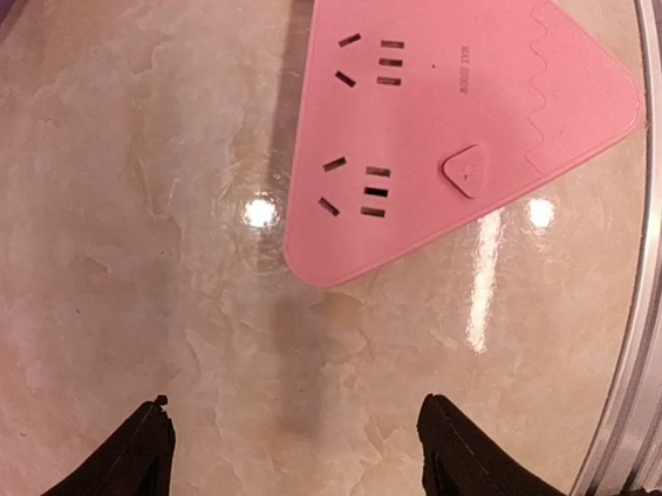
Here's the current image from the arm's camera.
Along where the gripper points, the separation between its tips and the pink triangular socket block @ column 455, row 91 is 2.3 in.
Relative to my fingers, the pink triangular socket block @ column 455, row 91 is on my right.
